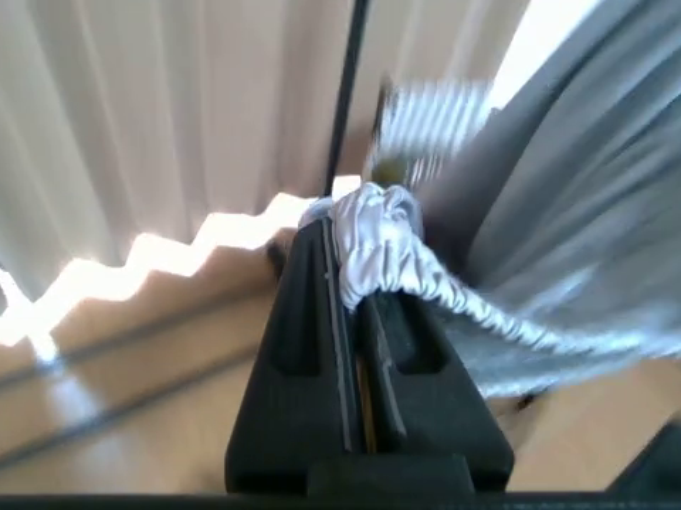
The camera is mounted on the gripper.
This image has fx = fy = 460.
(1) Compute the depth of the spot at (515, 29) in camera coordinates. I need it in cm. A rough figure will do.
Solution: 128 cm
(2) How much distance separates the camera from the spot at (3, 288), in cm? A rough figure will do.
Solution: 89 cm
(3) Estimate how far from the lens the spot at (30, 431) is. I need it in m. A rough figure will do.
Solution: 0.80 m
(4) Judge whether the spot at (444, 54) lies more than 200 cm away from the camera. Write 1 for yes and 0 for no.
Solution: 0
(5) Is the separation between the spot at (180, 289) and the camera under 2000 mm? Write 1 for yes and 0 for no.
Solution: 1
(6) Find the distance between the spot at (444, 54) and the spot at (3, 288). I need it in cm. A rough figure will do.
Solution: 116 cm
